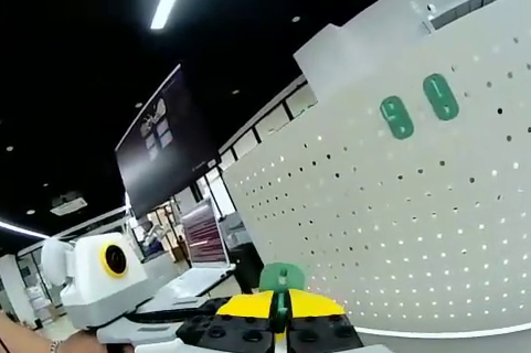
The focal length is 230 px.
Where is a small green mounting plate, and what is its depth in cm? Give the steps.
Pixel: (282, 278)
Edges: (259, 277), (304, 277)
Span in the image = 304 - 259 = 45 px
Real span: about 2.5 cm
Depth = focal length * real span / span in the image = 230 * 2.5 / 45 = 12.8 cm
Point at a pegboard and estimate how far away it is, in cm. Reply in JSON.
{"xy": [463, 230], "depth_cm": 18.4}
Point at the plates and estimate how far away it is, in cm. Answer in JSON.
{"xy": [441, 97], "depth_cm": 16.8}
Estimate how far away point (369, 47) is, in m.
2.264
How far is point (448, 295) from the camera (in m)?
0.207
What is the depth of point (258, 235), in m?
0.463
